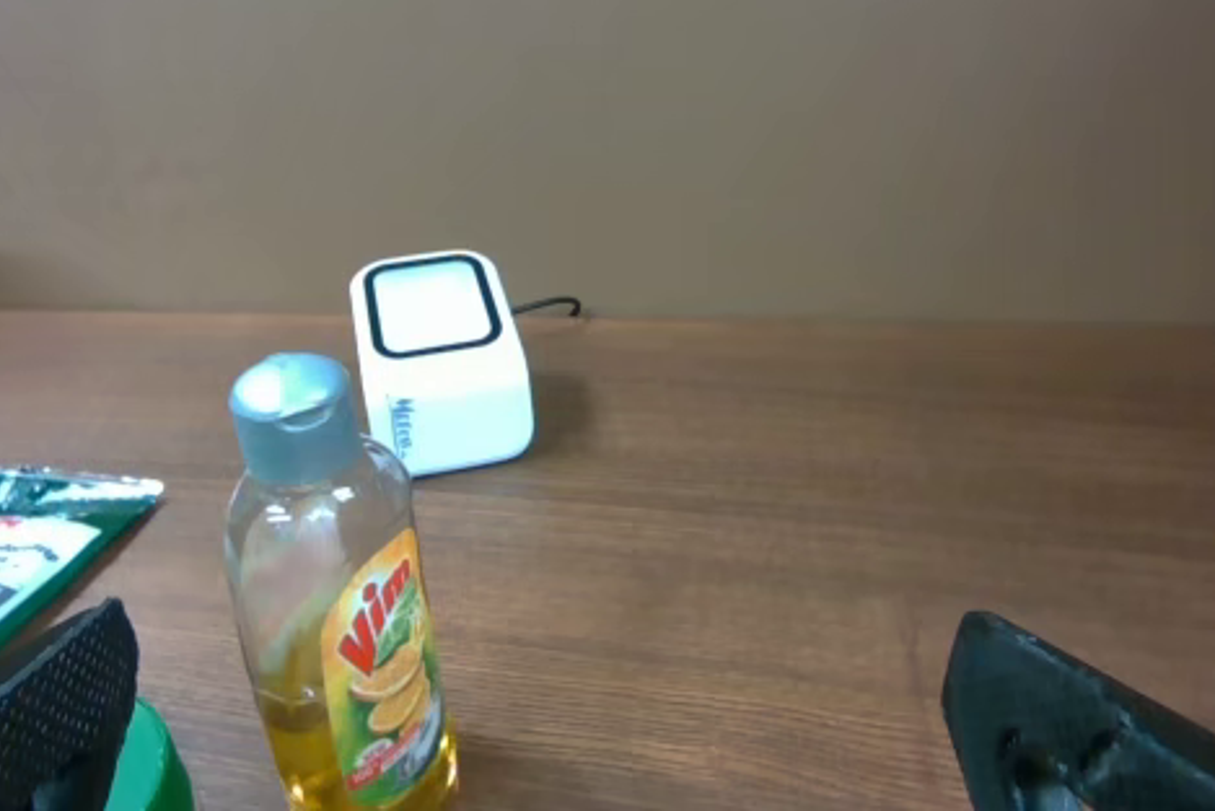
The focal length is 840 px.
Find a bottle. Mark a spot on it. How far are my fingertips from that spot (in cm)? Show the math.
Where the fingertips would meet: at (539, 651), depth: about 9.5 cm
Bottle: at (322, 527), depth: about 22.9 cm
Forward = object depth - fingertip depth = 22.9 - 9.5 = 13.4 cm
Right of the fingertips: about -5.9 cm
Down from the fingertips: about 1.5 cm
Total distance = sqrt(forward^2 + right^2 + down^2) = sqrt(13.4^2 + (-5.9)^2 + 1.5^2) = 14.7 cm
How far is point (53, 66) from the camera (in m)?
0.64
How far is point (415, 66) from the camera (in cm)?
58.5
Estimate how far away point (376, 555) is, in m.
0.24
